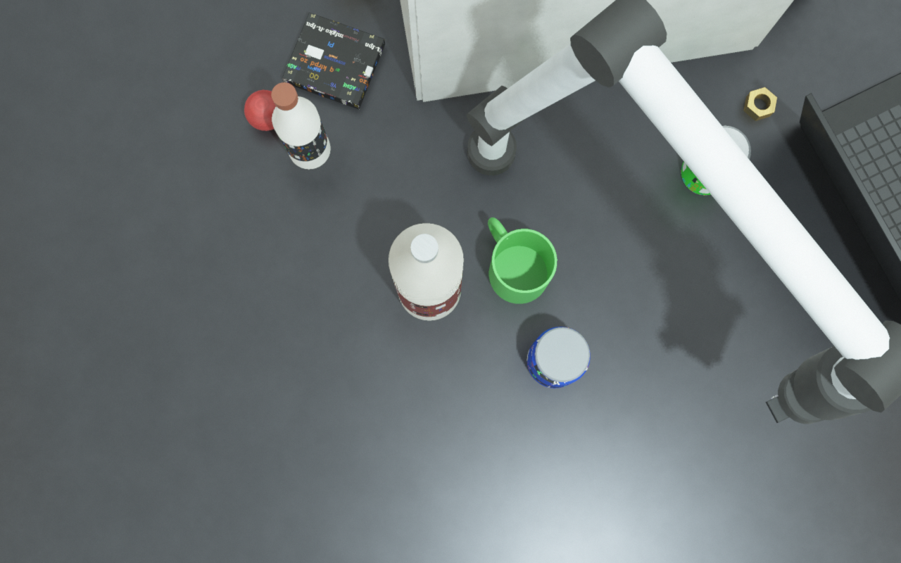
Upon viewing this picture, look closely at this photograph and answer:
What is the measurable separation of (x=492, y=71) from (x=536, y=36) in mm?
114

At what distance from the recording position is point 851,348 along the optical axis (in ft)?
2.74

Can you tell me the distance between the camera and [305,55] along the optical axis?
1.46m

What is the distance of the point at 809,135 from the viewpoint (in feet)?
4.67

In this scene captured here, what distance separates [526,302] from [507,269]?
0.05 metres

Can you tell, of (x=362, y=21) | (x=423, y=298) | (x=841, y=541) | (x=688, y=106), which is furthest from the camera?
(x=362, y=21)

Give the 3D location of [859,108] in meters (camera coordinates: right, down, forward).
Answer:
(0.584, -0.247, 1.459)

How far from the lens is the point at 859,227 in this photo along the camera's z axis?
1.44m

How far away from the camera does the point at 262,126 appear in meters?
1.43

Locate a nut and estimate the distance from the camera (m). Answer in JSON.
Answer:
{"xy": [764, 96], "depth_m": 1.462}

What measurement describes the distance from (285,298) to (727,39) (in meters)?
0.71

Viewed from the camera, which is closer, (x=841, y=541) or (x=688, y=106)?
(x=688, y=106)

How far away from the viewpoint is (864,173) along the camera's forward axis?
144.4cm

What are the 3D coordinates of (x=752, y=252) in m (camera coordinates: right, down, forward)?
(0.424, -0.040, 1.438)

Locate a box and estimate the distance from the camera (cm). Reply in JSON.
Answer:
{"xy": [334, 60], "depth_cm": 145.8}

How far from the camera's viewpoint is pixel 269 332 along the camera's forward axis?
1419 millimetres

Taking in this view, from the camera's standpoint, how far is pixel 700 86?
4.843 feet

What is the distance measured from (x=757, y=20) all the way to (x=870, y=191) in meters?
0.29

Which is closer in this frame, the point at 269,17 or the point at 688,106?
the point at 688,106
